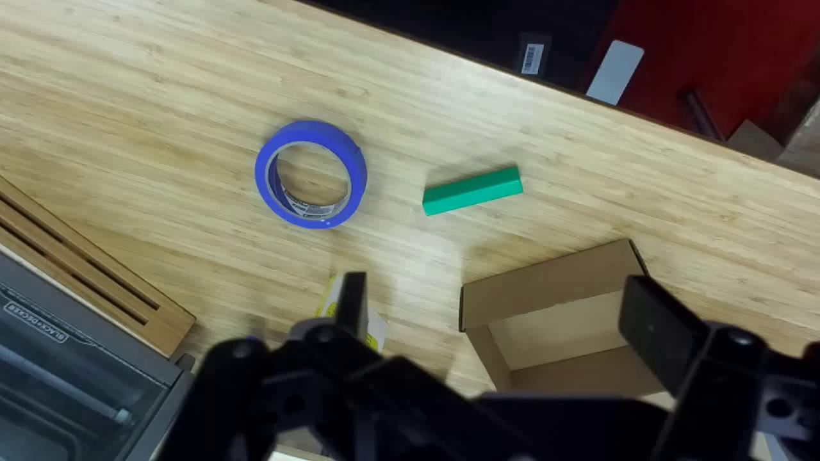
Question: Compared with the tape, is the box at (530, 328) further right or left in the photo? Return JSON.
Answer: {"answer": "right"}

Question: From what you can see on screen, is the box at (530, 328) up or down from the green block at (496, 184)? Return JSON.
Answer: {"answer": "down"}

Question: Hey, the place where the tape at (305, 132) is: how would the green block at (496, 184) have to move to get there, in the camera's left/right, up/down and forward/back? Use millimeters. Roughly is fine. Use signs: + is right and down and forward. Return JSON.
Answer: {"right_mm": -167, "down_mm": -45, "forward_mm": -4}

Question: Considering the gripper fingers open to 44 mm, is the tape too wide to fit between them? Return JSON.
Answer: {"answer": true}

